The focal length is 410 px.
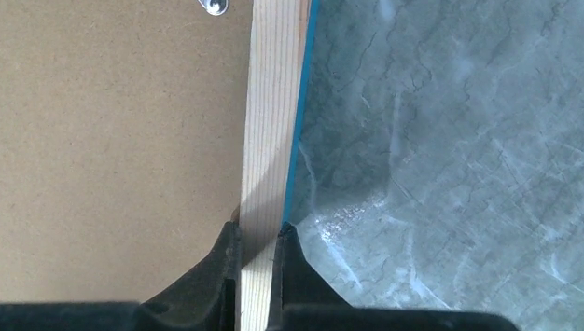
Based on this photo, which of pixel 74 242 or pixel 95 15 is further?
pixel 74 242

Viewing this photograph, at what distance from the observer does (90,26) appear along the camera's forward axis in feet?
0.442

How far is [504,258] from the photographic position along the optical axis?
0.485 ft

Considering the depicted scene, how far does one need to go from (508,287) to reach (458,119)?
0.072m

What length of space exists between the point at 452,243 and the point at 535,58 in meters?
0.068

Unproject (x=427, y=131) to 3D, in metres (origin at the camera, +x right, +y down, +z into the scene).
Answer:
(0.044, -0.011, 0.132)

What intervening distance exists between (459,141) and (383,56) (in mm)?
37

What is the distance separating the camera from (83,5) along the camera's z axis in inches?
5.19

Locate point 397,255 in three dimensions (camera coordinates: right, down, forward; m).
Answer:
(0.040, 0.034, 0.155)

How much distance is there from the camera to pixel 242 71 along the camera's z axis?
13.3cm

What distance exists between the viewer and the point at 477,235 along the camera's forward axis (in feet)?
0.478

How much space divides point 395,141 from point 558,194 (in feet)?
0.184

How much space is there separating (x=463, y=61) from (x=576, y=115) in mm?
38

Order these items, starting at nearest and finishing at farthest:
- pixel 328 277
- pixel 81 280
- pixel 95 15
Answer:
1. pixel 95 15
2. pixel 328 277
3. pixel 81 280

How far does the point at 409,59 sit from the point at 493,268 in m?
0.085

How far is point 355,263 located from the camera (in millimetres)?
160

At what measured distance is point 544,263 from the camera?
14.6 cm

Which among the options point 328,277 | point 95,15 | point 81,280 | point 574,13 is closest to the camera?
point 574,13

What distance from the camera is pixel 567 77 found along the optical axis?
0.119 metres

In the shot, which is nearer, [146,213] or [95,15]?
[95,15]

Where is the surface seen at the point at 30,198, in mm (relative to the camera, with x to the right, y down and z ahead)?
(-116, 14, 174)

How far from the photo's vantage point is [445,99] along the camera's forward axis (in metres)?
0.127
